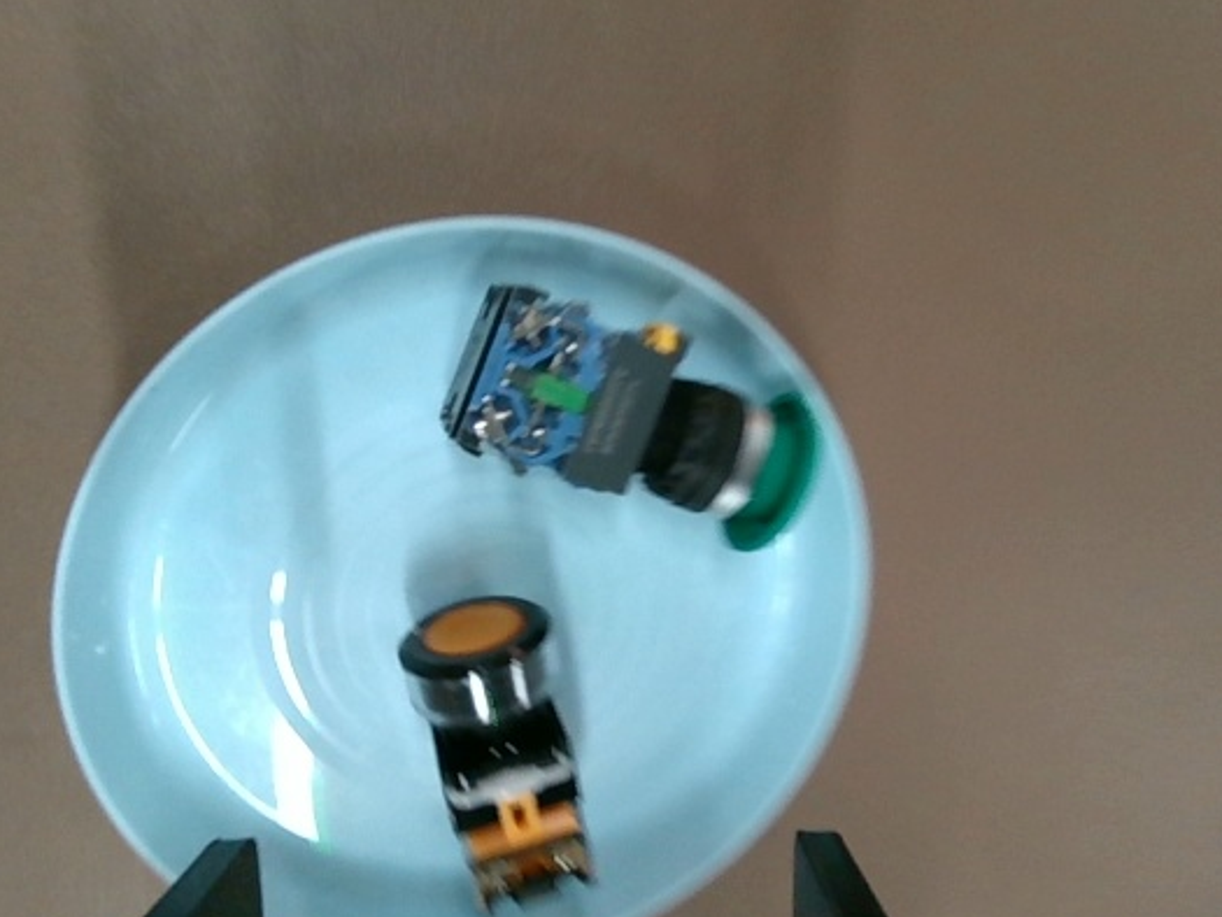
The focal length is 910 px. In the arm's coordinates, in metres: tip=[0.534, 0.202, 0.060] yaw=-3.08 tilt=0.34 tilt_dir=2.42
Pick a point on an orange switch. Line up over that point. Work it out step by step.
Orange switch: pixel (485, 750)
Spot straight below the gripper: (499, 737)
Offset right in the picture ~ -0.003 m
Offset up in the picture ~ -0.003 m
Picture right, in the arm's axes = (cos(yaw), sin(yaw)) = (cos(-3.08), sin(-3.08)) = (-0.998, -0.062)
Picture up, in the arm's axes = (-sin(yaw), cos(yaw)) = (0.062, -0.998)
Move = offset right * picture right + offset up * picture up = -0.003 * (-0.998, -0.062) + (-0.003) * (0.062, -0.998) = (0.003, 0.003) m
New position = tip + move = (0.534, 0.202) + (0.003, 0.003) = (0.537, 0.205) m
Distance to move = sqrt(0.003**2 + 0.003**2) = 0.004 m
Lined up already (within 0.02 m)? 0.004 < 0.02, so yes
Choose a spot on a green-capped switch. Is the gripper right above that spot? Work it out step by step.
Green-capped switch: pixel (629, 420)
Spot straight below the gripper: (499, 737)
Offset right in the picture ~ 0.029 m
Offset up in the picture ~ 0.070 m
Picture right, in the arm's axes = (cos(yaw), sin(yaw)) = (cos(-3.08), sin(-3.08)) = (-0.998, -0.062)
Picture up, in the arm's axes = (-sin(yaw), cos(yaw)) = (0.062, -0.998)
Move = offset right * picture right + offset up * picture up = 0.029 * (-0.998, -0.062) + 0.070 * (0.062, -0.998) = (-0.025, -0.072) m
New position = tip + move = (0.534, 0.202) + (-0.025, -0.072) = (0.509, 0.130) m
Distance to move = sqrt((-0.025)**2 + (-0.072)**2) = 0.076 m
Lined up (within 0.02 m)? 0.076 >= 0.02, so no
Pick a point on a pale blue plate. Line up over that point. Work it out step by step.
Pale blue plate: pixel (187, 576)
Spot straight below the gripper: (499, 737)
Offset right in the picture ~ -0.064 m
Offset up in the picture ~ 0.035 m
Picture right, in the arm's axes = (cos(yaw), sin(yaw)) = (cos(-3.08), sin(-3.08)) = (-0.998, -0.062)
Picture up, in the arm's axes = (-sin(yaw), cos(yaw)) = (0.062, -0.998)
Move = offset right * picture right + offset up * picture up = -0.064 * (-0.998, -0.062) + 0.035 * (0.062, -0.998) = (0.066, -0.031) m
New position = tip + move = (0.534, 0.202) + (0.066, -0.031) = (0.600, 0.171) m
Distance to move = sqrt(0.066**2 + (-0.031)**2) = 0.073 m
Lined up already (within 0.02 m)? 0.073 >= 0.02, so no
